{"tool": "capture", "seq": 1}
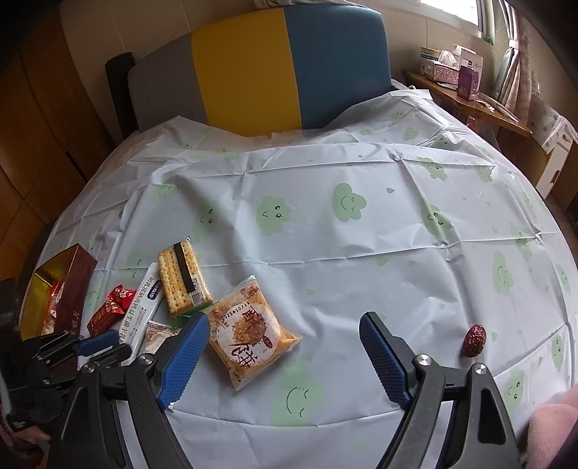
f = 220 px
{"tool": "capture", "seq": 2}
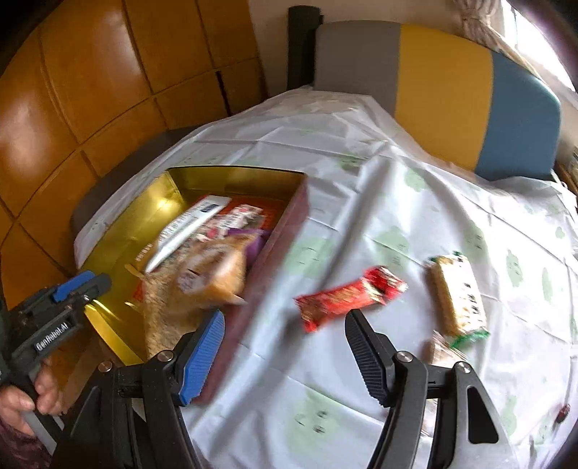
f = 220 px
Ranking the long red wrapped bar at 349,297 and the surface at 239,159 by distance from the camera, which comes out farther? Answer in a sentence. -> From the camera's viewpoint, the farther of the long red wrapped bar at 349,297 and the surface at 239,159 is the surface at 239,159.
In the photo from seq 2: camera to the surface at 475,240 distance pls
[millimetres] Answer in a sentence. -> The camera is separated from the surface at 475,240 by 213 mm.
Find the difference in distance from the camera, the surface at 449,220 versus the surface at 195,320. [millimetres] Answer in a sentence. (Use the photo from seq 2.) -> The range offset of the surface at 449,220 beyond the surface at 195,320 is 63 mm.
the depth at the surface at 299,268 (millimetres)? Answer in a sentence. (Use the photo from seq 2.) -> The z-distance from the camera to the surface at 299,268 is 234 mm.
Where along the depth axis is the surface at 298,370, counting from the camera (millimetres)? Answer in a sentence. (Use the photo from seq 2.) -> The camera depth at the surface at 298,370 is 171 mm.
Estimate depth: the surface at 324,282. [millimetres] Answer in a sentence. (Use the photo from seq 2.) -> The surface at 324,282 is at a depth of 225 mm.
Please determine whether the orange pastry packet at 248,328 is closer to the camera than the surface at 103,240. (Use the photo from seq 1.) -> Yes.
